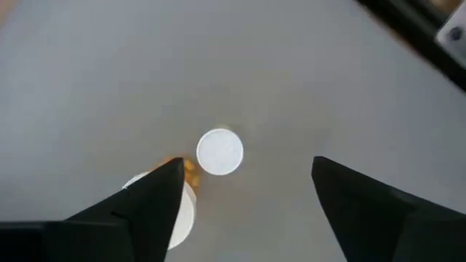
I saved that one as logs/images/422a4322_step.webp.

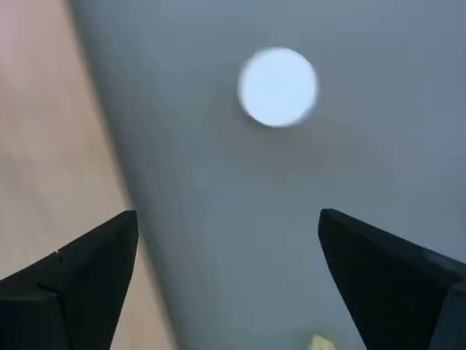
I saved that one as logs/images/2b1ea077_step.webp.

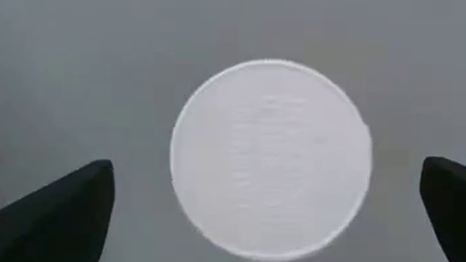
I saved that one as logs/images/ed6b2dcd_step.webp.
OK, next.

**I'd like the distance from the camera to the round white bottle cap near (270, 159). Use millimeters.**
Somewhere near 94 millimeters.

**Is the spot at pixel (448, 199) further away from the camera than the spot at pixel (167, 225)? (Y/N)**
N

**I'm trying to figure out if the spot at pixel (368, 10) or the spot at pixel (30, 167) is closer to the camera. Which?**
The spot at pixel (368, 10) is closer to the camera.

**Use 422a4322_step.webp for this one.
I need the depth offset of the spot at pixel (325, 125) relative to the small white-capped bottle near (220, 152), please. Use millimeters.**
61 millimeters more distance.

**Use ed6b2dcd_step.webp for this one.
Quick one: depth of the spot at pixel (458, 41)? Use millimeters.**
The camera is 149 millimeters from the spot at pixel (458, 41).

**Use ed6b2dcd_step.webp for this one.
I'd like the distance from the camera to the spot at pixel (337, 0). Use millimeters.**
It's roughly 152 millimeters from the lens.

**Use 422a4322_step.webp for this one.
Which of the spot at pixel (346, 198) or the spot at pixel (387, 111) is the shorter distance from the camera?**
The spot at pixel (346, 198) is nearer.

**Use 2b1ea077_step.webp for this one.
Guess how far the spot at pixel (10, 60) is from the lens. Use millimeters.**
That's 206 millimeters.

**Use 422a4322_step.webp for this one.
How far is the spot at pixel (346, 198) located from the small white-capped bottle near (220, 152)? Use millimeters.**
I get 72 millimeters.

